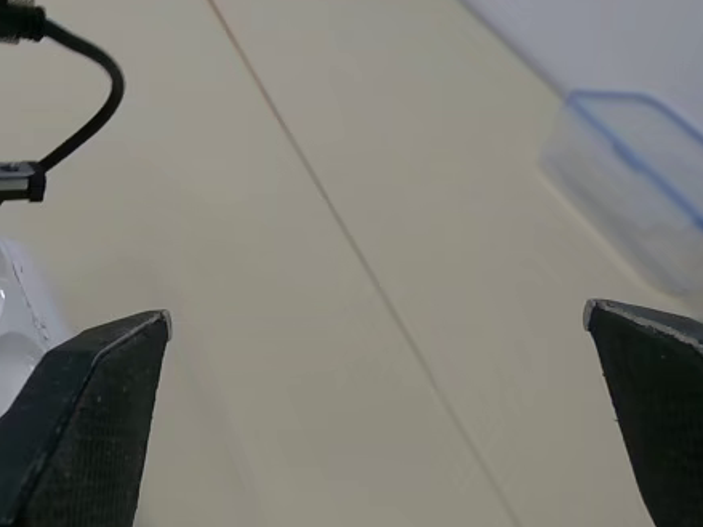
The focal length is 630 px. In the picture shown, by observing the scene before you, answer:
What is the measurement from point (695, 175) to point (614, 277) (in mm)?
126

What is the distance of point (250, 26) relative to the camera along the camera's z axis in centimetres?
64.2

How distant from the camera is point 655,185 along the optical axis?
50.4 cm

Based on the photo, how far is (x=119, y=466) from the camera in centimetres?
7.8

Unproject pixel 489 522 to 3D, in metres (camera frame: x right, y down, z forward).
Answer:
(0.070, 0.132, 0.321)

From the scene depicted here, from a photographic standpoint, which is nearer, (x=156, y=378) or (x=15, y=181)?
(x=156, y=378)

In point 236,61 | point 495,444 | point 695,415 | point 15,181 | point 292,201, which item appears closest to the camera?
point 695,415

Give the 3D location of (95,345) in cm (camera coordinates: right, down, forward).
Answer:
(-3.3, 1.1, 7.9)

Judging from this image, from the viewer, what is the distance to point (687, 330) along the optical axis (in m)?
0.080

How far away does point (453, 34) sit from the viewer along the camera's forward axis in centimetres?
78.8

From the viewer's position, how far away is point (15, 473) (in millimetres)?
58

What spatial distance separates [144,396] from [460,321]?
348 mm

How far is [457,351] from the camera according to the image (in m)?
0.403

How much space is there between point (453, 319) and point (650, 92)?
406 millimetres

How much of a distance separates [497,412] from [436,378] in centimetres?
4.1

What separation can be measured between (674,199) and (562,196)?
0.111 m

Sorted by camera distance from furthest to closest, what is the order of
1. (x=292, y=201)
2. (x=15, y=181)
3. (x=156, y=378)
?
1. (x=292, y=201)
2. (x=15, y=181)
3. (x=156, y=378)

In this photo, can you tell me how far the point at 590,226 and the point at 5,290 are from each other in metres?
0.507

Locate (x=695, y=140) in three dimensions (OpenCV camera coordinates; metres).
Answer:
(0.324, -0.116, 0.597)

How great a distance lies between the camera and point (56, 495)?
0.061 meters

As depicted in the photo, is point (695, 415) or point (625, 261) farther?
point (625, 261)

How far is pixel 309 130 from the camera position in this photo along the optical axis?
21.05 inches

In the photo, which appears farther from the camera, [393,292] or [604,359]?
[393,292]
